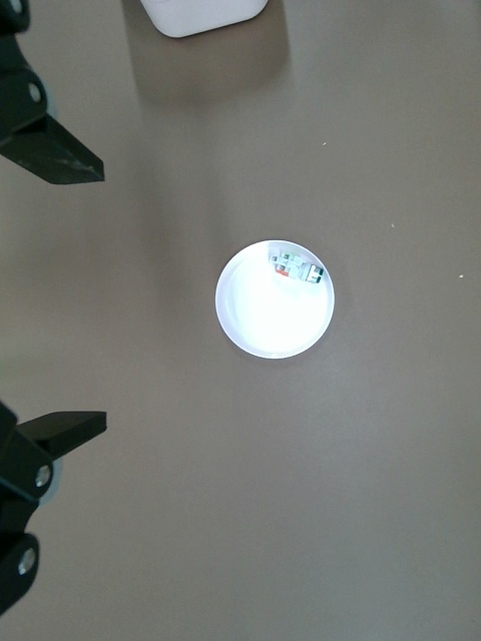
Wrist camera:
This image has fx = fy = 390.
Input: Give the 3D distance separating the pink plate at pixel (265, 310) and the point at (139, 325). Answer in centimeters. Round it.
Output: 21
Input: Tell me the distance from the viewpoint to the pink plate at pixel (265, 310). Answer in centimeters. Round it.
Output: 62
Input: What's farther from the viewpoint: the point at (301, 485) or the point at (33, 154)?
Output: point at (301, 485)
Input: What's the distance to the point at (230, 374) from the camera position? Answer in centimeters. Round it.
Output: 63
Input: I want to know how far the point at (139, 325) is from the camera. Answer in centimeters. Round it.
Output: 65
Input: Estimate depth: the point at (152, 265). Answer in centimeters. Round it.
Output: 64
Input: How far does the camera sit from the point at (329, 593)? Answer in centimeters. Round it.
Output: 61
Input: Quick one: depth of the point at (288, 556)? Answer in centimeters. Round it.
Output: 62
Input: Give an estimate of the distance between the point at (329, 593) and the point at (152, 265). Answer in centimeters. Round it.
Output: 60
